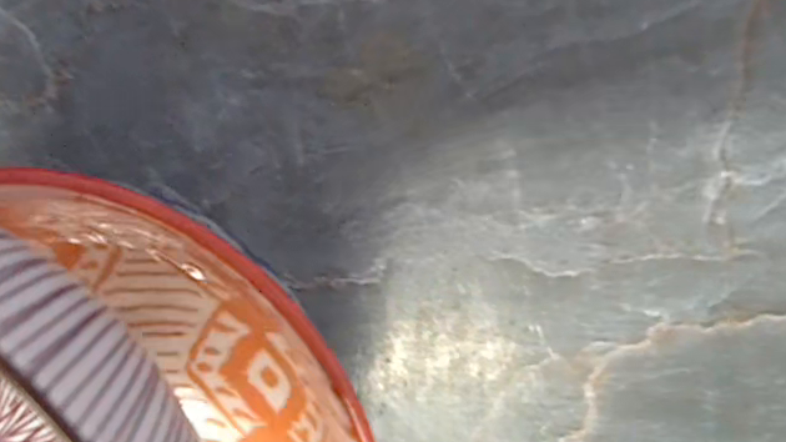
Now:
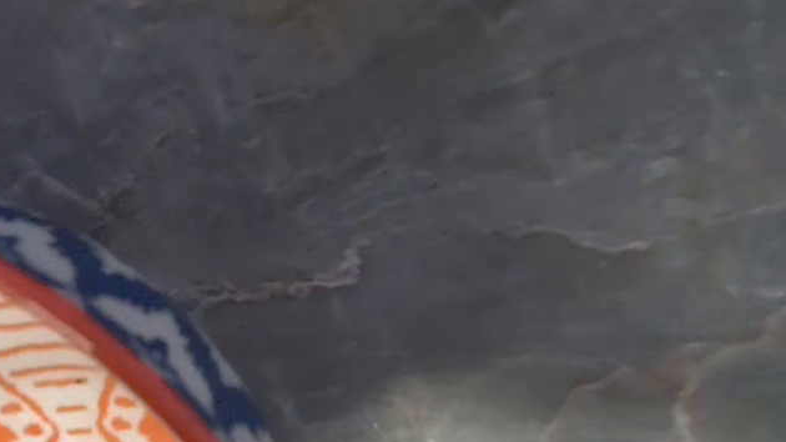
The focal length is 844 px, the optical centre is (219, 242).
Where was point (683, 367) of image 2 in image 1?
[592, 358]
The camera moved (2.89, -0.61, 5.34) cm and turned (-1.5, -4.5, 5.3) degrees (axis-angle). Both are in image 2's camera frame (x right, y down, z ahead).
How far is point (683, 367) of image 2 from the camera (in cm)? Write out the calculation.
In image 1: (592, 358)
Lens distortion: small
Corrected for the turn = (592, 358) rotated by (1.5, 4.5, -5.3) degrees = (682, 300)
Disparity in y = 300 - 367 = -67 px
Pixels from centre = 300 - 242 = 58 px
Depth = (focal length * move down - pixels from centre * move ahead) / disparity = (844 * (-0.61) - 58 * 5.34) / (-67) = (-514.84 - 309.72) / (-67) = -824.56 / (-67) = 12.3 cm
